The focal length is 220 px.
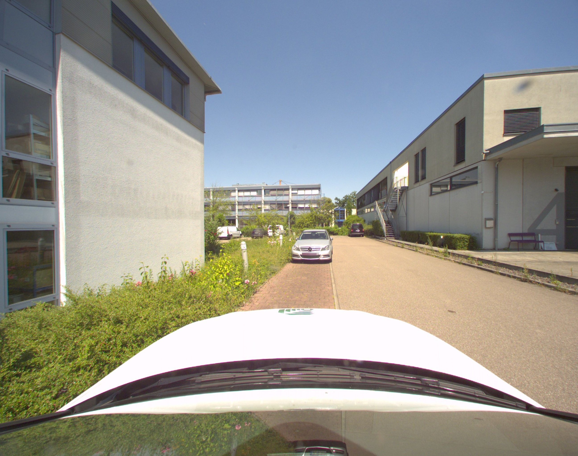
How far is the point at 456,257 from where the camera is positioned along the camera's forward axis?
976 cm

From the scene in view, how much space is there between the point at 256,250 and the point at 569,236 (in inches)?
630

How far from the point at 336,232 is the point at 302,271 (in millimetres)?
26642

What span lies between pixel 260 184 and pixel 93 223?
1970 inches

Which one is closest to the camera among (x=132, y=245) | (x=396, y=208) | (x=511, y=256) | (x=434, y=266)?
(x=132, y=245)

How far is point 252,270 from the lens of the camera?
5447mm

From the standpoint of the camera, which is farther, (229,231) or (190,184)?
(229,231)

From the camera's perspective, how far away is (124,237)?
6.80 metres

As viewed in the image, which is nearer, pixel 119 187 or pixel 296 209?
pixel 119 187

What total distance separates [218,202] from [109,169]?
33941 millimetres

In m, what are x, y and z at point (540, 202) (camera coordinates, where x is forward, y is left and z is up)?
(11.07, -12.67, 1.23)

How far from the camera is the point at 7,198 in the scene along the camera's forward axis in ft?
14.8

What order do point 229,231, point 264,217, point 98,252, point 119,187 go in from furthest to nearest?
point 264,217, point 229,231, point 119,187, point 98,252

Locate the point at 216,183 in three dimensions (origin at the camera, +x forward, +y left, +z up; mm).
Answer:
(41456, 14712, 8235)

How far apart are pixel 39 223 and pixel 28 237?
1.33 meters

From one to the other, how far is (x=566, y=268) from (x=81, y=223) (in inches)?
549

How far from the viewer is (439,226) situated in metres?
15.9

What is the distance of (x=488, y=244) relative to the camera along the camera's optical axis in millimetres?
11456

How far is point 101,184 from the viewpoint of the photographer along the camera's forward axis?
614 centimetres

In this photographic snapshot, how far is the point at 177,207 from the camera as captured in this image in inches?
358

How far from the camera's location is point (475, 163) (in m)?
12.0

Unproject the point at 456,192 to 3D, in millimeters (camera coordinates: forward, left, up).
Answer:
(13784, -10430, 2190)

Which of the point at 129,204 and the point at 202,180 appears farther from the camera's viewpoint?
the point at 202,180
